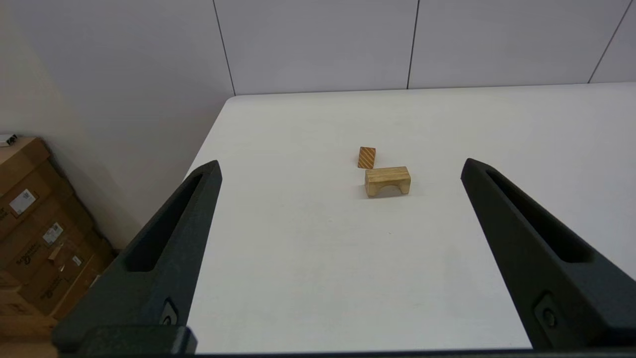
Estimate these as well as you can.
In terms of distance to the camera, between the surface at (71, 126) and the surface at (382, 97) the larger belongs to the surface at (71, 126).
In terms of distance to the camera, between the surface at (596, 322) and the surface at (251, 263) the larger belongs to the surface at (251, 263).
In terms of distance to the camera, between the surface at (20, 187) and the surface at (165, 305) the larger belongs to the surface at (20, 187).
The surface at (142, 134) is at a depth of 839 mm.
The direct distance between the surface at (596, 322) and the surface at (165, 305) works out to 91 mm.
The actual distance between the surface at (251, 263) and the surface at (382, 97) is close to 477 mm.
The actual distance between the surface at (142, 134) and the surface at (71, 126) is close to 201 mm.
